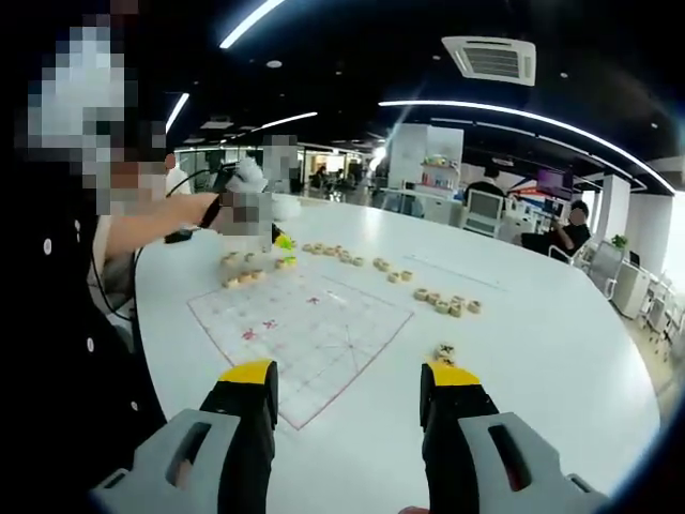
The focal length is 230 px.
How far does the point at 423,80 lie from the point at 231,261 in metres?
3.769

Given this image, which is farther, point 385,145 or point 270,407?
point 385,145

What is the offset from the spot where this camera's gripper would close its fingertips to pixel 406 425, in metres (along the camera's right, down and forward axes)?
(0.040, 0.097, 0.032)

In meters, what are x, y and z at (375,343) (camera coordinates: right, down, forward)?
(0.032, 0.107, 0.270)

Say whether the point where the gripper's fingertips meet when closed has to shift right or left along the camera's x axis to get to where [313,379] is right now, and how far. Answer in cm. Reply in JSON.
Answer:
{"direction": "left", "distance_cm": 4.9}

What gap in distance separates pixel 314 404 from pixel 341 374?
49 millimetres

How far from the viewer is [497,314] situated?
335 millimetres

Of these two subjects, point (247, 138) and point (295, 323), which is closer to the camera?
point (295, 323)

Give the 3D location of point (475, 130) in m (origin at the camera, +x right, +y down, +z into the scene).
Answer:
(2.935, -2.983, 4.037)

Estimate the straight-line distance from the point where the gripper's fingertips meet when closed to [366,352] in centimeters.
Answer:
13.9

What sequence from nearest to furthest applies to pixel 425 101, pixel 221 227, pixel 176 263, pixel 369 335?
pixel 369 335
pixel 221 227
pixel 176 263
pixel 425 101

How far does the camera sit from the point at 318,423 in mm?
159

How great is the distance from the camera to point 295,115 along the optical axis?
4.412 meters

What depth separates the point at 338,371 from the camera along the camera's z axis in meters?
0.223

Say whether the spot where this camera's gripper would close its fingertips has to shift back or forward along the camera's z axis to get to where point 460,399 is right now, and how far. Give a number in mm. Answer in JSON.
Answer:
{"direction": "back", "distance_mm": 60}

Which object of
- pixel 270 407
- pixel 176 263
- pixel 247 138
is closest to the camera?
pixel 270 407

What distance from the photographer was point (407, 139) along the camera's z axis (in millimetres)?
4417

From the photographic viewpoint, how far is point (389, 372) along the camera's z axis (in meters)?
0.225

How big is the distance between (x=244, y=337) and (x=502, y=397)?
319mm

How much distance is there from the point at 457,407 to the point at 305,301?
0.996 ft

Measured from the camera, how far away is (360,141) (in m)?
4.944

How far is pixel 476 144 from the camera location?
439.4cm

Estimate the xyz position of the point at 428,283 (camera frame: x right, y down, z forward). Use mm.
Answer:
(160, 51, 438)

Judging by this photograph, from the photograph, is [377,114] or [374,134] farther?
[374,134]

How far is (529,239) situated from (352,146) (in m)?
4.406

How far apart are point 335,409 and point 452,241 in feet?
2.388

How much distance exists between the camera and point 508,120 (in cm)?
314.3
